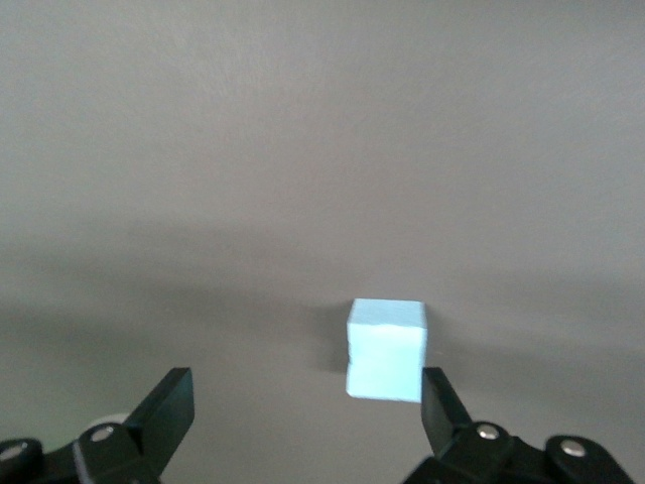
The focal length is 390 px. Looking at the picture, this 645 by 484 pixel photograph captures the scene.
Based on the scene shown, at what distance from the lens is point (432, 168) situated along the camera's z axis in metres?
0.32

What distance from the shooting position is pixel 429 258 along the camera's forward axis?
1.105ft

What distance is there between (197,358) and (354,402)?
0.16 meters

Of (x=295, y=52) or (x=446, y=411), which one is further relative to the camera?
(x=295, y=52)

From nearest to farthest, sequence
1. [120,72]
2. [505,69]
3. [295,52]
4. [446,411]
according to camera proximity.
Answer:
[446,411], [505,69], [295,52], [120,72]

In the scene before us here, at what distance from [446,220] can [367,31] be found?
0.17 meters

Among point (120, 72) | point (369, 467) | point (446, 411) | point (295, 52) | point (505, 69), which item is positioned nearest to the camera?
point (446, 411)

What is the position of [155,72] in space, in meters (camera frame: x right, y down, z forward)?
(-0.149, -0.151, 0.340)

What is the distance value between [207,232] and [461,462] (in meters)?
0.31

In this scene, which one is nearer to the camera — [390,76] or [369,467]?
[390,76]

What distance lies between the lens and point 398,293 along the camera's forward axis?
348mm

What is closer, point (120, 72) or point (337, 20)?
point (337, 20)

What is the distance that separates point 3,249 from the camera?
15.93 inches

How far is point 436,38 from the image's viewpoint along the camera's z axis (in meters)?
0.30

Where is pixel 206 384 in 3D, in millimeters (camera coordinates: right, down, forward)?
(-123, 145, 399)

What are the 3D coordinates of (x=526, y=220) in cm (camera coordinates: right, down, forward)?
(16.5, -1.9, 31.8)

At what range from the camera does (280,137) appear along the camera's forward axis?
0.34 metres

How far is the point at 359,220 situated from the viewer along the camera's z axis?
34.0 centimetres

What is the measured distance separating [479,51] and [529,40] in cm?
3.6

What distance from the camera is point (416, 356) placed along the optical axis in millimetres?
292

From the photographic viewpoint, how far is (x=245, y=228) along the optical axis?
0.36 meters

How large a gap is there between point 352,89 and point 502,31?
12.0 centimetres

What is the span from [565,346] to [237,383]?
30.7 cm
